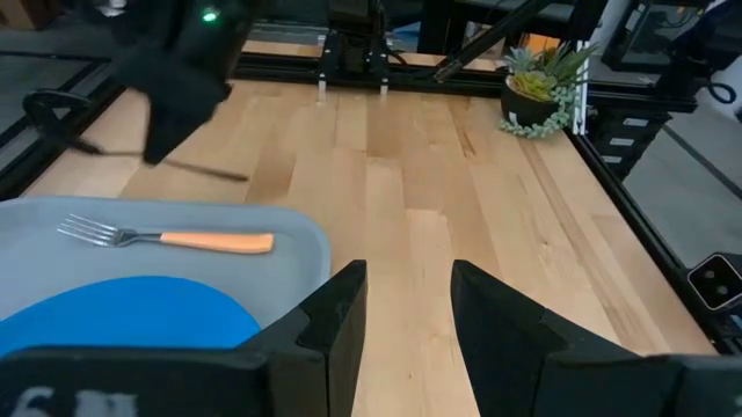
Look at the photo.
1. Current distance from fingertips to the tray at x=50, y=262? Answer in cm. A rough figure will do. Tell me briefly.
40 centimeters.
2. Does the fork at x=99, y=233 appear on the right-hand side relative to the gripper?
nope
3. How far is the fork at x=99, y=233 beyond where the jaws currently end, along the gripper axis? Answer in cm. A rough figure will do. Tell me briefly.
Close to 26 centimeters.
